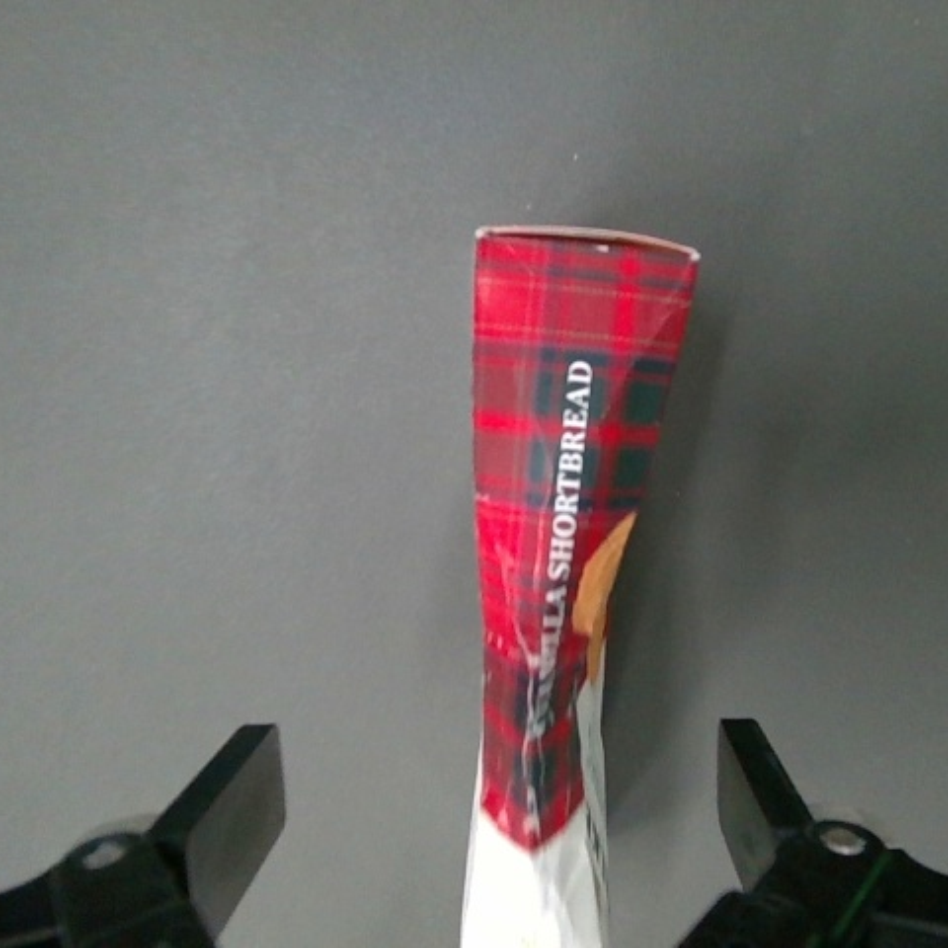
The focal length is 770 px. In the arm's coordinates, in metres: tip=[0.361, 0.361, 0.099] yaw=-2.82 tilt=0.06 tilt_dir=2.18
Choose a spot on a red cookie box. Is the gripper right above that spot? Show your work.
Red cookie box: at (577, 555)
Going straight down, the gripper lands at: (493, 729)
Offset right in the picture ~ 0.018 m
Offset up in the picture ~ 0.044 m
Picture right, in the arm's axes = (cos(yaw), sin(yaw)) = (cos(-2.82), sin(-2.82)) = (-0.949, -0.316)
Picture up, in the arm's axes = (-sin(yaw), cos(yaw)) = (0.316, -0.949)
Move = offset right * picture right + offset up * picture up = 0.018 * (-0.949, -0.316) + 0.044 * (0.316, -0.949) = (-0.003, -0.047) m
New position = tip + move = (0.361, 0.361) + (-0.003, -0.047) = (0.358, 0.314) m
Distance to move = sqrt((-0.003)**2 + (-0.047)**2) = 0.047 m
Lined up (within 0.02 m)? 0.047 >= 0.02, so no
